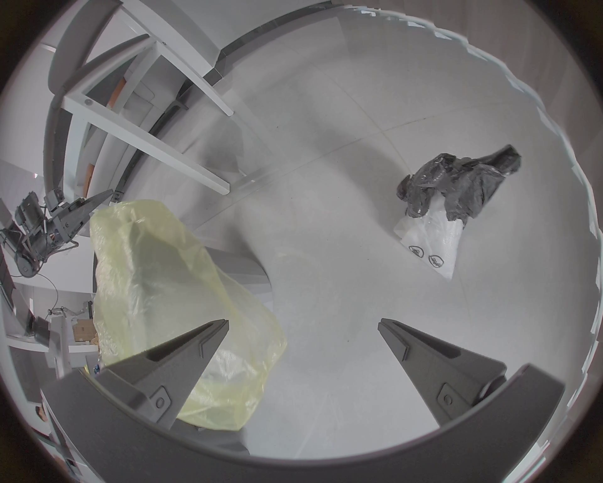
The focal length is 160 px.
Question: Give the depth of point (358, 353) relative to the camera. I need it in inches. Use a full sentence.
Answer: Point (358, 353) lies at roughly 9.1 inches from the camera.

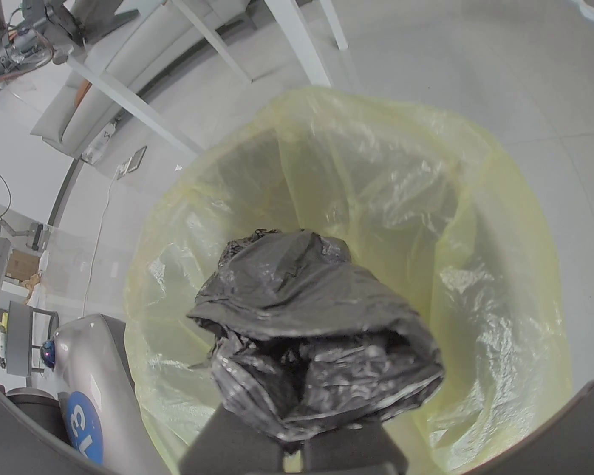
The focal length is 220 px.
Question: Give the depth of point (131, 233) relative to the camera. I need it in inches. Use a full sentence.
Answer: Point (131, 233) lies at roughly 24.4 inches from the camera.

